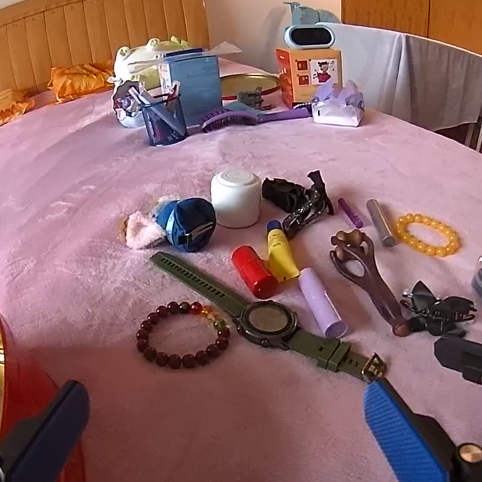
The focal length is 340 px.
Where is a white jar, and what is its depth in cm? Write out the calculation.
Location: (236, 190)
Endpoints: (236, 169), (236, 228)
Size in the image = 228 - 169 = 59 px
Real size ≈ 7.0 cm
Depth = focal length × real size / size in the image = 340 × 7.0 / 59 = 40.3 cm
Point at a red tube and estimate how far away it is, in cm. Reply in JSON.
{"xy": [251, 268], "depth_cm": 30.2}
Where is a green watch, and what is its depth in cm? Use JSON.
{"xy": [267, 324], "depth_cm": 26.5}
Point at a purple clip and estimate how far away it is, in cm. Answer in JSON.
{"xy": [354, 218], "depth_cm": 38.7}
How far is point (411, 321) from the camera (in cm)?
25.3
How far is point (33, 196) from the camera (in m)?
0.482
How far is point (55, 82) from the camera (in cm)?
117.5
